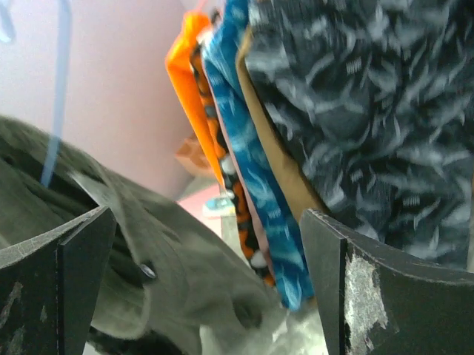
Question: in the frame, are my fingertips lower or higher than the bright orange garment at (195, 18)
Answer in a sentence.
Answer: In the frame, the fingertips appear lower than the bright orange garment at (195, 18).

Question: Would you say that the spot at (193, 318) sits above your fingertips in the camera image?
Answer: No.

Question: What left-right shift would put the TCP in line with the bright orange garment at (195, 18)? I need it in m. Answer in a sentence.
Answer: The lateral offset of the bright orange garment at (195, 18) from the gripper fingertips is 0.035 m left.

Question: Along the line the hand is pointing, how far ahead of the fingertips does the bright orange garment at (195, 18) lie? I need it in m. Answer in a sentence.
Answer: Ignoring sideways offset, the bright orange garment at (195, 18) is ahead of the fingertips along the gripper's pointing direction by 0.434 m.

